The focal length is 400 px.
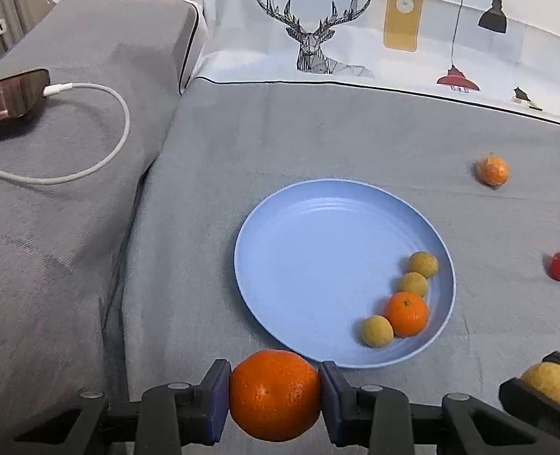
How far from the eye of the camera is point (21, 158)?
0.749 feet

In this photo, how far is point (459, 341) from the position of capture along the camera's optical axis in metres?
0.32

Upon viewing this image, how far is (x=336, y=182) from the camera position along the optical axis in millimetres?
400

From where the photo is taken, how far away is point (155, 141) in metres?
0.39

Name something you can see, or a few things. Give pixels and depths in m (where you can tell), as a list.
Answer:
- white cable [127, 124]
- small orange [406, 313]: 0.304 m
- wrapped orange fruit [492, 171]: 0.443 m
- yellow-brown ball [377, 331]: 0.300 m
- blue plate [304, 248]: 0.366 m
- big orange [275, 394]: 0.118 m

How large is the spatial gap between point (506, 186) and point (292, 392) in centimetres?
46.0

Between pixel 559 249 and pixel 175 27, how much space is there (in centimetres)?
52.1

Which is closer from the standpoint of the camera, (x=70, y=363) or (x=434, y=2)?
(x=70, y=363)

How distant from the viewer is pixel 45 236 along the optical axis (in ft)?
0.71

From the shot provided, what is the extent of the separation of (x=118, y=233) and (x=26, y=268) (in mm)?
113

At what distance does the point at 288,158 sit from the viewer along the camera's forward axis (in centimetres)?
45.8

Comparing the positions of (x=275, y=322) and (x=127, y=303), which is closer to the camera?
(x=127, y=303)

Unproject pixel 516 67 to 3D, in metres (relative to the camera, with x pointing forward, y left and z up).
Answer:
(0.612, -0.440, 0.314)

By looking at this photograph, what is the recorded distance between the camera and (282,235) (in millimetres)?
372

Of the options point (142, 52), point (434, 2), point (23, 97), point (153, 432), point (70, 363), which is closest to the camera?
point (153, 432)

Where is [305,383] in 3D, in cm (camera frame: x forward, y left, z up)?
(12.2, -0.9, -5.1)

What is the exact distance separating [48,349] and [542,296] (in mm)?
444

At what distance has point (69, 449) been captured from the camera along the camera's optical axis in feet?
0.20
